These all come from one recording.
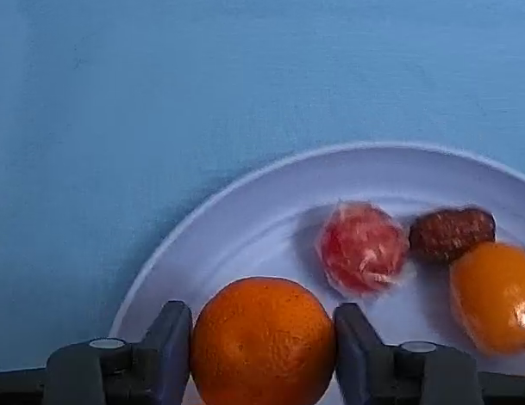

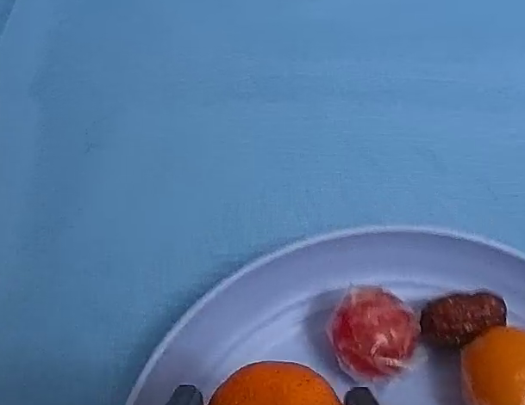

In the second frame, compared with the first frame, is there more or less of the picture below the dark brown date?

Less.

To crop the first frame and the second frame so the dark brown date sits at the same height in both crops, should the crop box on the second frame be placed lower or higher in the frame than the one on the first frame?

Lower.

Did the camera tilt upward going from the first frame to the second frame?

Yes.

